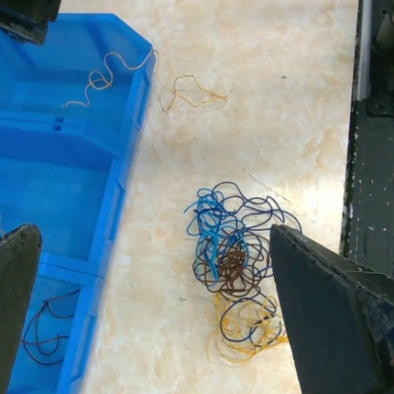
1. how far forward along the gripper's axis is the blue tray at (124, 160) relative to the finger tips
Around 9.9 inches to go.
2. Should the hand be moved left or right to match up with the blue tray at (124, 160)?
Left for the blue tray at (124, 160).
